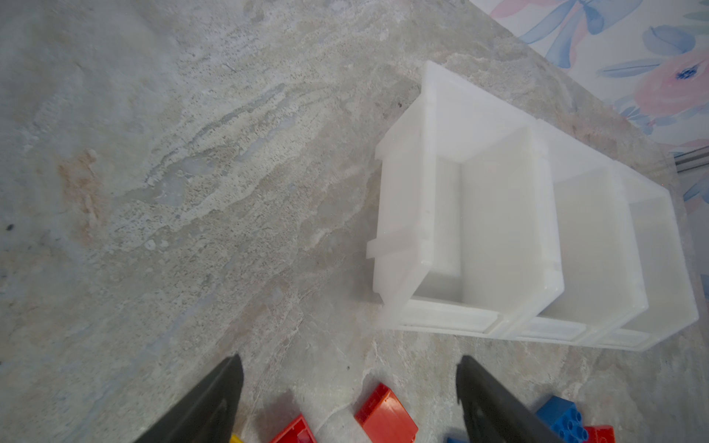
Q: If I tell you to grab whichever is farther right in the image, which do you take, the red lego near <382, 417> or the blue lego near <559, 414>?
[A] the red lego
[B] the blue lego
A: [B] the blue lego
Q: Is the red lego near <382, 417>'s pixel column index in the image lower than the blue lego near <559, 414>'s?
[A] yes
[B] no
A: [A] yes
